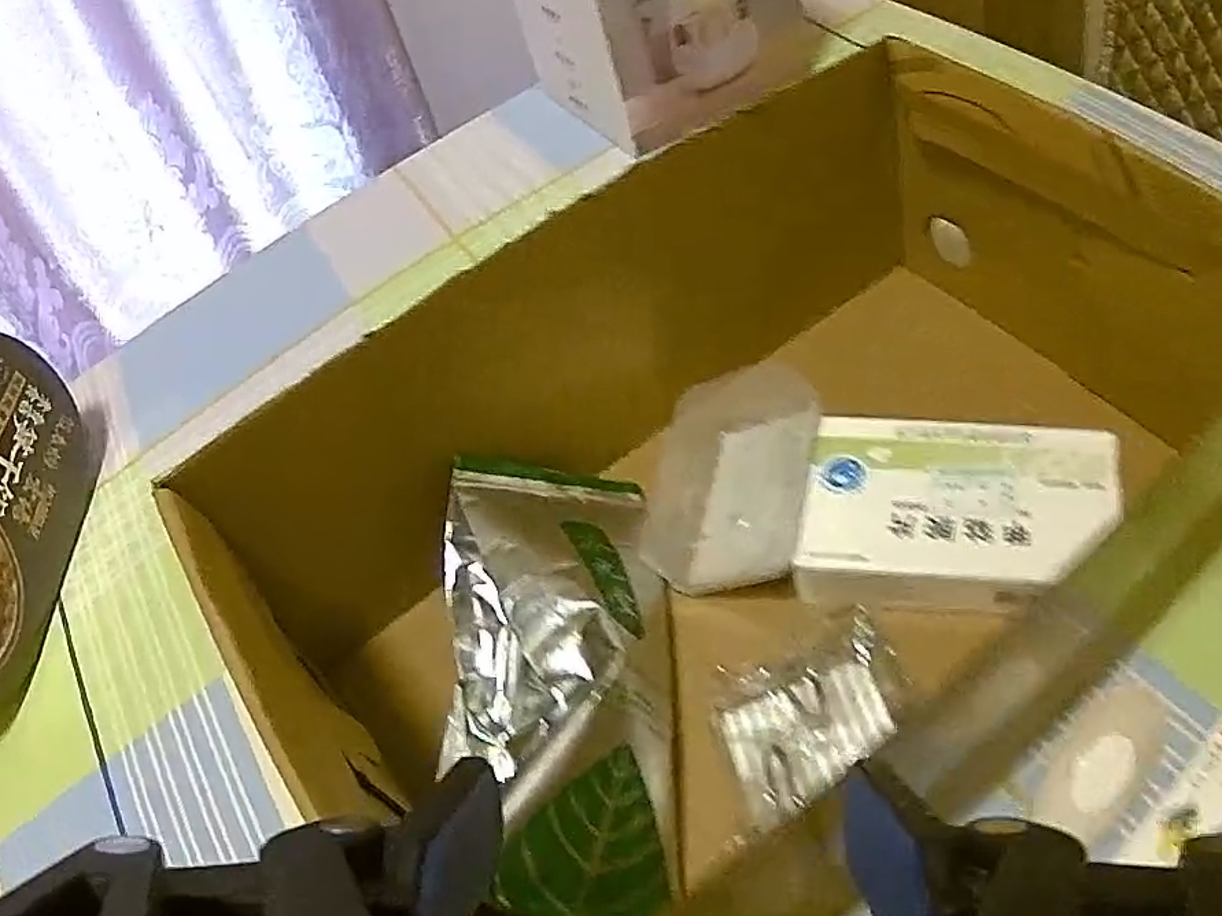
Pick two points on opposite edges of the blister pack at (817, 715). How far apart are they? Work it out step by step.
True span ≈ 6.6 cm
Edge pixels: (728, 757), (902, 676)
Span in the image = √((902 − 728)² + (757 − 676)²) = 192 px
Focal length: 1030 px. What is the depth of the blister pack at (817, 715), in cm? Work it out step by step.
Depth = focal length × true span / span in the image = 1030 × 6.6 / 192 = 35.4 cm
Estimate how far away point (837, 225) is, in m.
0.428
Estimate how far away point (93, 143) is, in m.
1.168
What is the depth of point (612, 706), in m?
0.320
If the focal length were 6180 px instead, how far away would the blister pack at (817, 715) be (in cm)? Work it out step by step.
Depth = focal length × true span / span in the image = 6180 × 6.6 / 192 = 212.4 cm
